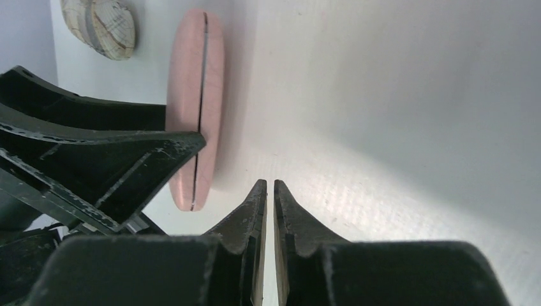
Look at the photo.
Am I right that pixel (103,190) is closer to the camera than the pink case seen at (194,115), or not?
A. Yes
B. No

A

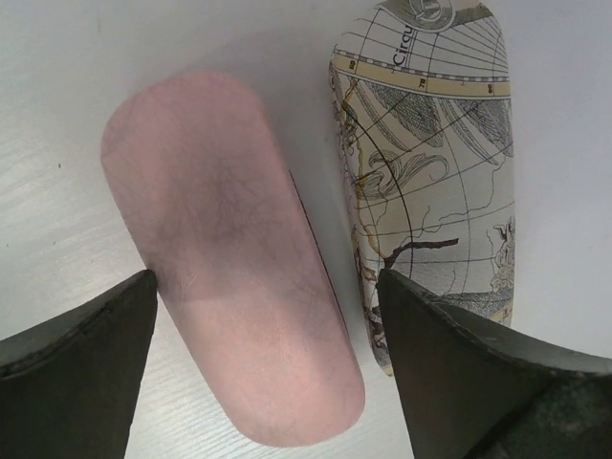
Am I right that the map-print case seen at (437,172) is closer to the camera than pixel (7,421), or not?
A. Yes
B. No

B

